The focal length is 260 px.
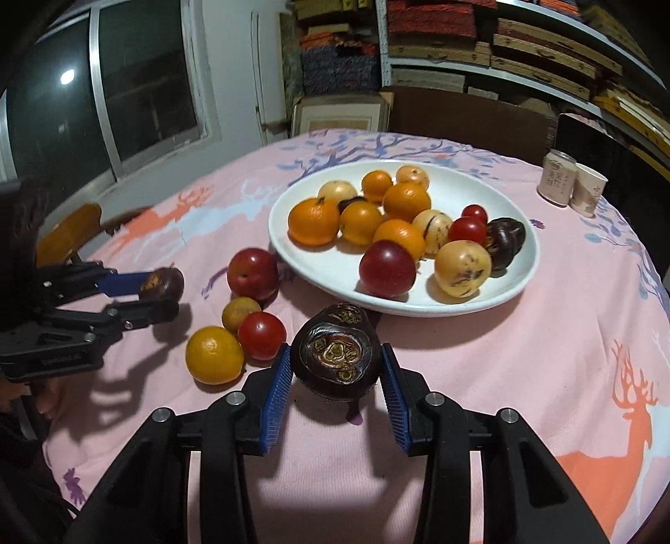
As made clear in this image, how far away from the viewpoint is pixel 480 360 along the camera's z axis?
14.5 cm

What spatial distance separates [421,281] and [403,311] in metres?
0.062

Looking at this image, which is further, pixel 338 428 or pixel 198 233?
pixel 198 233

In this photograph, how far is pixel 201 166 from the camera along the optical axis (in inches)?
45.35

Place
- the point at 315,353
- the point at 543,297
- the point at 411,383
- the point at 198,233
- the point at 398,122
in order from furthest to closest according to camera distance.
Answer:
1. the point at 398,122
2. the point at 198,233
3. the point at 543,297
4. the point at 315,353
5. the point at 411,383

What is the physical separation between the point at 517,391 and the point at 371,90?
5.282 feet

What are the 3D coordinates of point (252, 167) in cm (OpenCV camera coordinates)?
(-16.0, -22.5, 43.6)

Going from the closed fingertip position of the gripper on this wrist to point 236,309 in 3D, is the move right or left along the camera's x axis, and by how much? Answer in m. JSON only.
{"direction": "left", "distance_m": 0.068}

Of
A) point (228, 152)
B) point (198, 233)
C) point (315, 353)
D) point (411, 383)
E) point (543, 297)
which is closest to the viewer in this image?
point (411, 383)

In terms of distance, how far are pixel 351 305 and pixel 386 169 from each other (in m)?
0.252

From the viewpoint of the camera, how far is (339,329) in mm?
116

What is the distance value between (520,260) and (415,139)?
48.4cm

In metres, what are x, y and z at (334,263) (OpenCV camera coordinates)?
(-0.002, -0.018, 0.214)

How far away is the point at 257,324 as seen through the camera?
145mm

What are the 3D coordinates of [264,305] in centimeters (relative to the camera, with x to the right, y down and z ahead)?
(-5.6, 1.5, 19.4)

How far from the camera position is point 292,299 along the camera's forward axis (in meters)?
0.197

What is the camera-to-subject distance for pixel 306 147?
0.519 meters

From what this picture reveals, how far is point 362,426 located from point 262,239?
21.0 centimetres

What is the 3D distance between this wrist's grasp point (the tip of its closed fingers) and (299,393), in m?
0.038

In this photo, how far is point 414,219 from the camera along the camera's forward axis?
21.2 centimetres

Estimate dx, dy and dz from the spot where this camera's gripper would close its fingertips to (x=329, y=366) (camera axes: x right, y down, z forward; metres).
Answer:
(-0.004, -0.002, -0.024)

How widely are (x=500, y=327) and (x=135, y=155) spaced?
1475 mm

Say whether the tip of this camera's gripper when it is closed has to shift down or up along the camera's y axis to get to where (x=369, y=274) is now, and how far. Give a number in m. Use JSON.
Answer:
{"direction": "up", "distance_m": 0.043}

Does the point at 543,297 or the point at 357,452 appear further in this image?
the point at 543,297

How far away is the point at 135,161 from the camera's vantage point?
86.8cm

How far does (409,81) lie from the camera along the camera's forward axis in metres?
1.024

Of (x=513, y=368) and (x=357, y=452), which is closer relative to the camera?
(x=357, y=452)
